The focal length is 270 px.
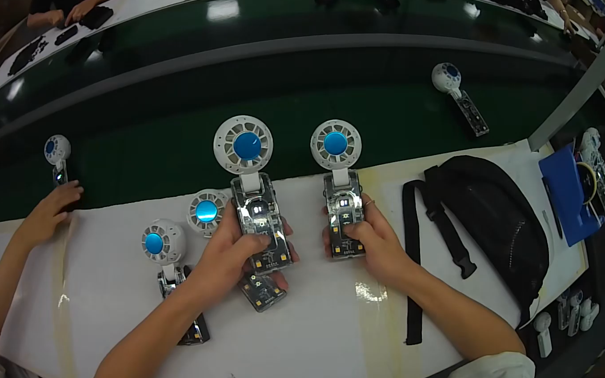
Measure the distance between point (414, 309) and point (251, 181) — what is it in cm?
27.7

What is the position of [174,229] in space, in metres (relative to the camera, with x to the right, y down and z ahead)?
(-0.160, 0.053, 0.316)

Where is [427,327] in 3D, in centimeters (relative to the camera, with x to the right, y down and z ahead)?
(17.7, 19.5, 32.1)

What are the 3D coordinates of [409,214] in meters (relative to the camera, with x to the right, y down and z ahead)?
(0.159, 0.039, 0.384)

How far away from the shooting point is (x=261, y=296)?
1.023ft

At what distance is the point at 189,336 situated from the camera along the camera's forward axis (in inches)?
11.35

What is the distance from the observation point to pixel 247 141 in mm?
262

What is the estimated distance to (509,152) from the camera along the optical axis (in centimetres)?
43.9

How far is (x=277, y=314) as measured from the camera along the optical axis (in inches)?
12.77

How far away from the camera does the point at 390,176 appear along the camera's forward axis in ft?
1.336

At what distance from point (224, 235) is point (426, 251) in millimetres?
279

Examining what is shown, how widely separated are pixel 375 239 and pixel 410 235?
112 millimetres

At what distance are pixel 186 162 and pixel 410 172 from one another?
1.617 feet

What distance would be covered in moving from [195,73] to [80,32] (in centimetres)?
61.7

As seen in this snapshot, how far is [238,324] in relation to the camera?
318 millimetres

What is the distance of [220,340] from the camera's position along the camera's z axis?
30.6cm

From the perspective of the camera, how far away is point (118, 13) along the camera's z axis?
2.184ft
